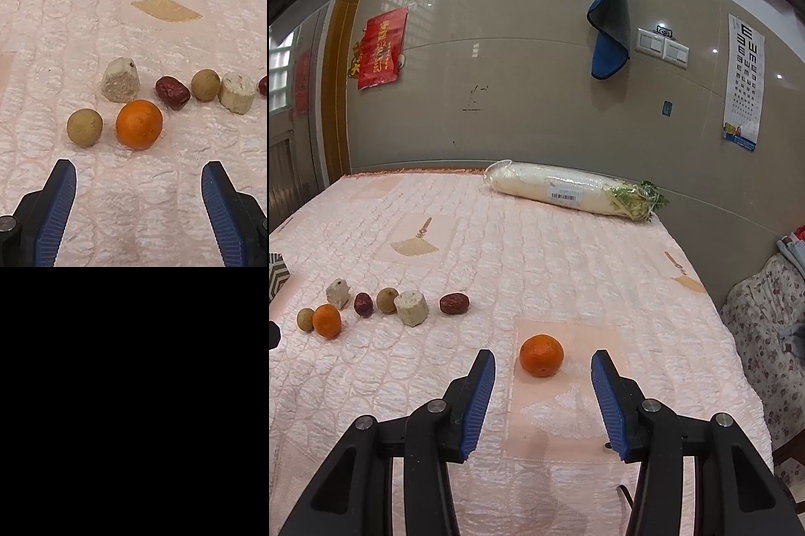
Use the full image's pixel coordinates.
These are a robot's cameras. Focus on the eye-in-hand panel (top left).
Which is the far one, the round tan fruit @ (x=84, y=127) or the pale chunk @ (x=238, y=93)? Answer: The pale chunk
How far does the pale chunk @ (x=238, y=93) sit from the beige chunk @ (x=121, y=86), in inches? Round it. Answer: 4 inches
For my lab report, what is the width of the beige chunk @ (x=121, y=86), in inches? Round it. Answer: 1 inch
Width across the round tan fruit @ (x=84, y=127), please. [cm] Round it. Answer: 2 centimeters
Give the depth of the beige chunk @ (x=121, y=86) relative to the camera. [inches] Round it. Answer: 9 inches
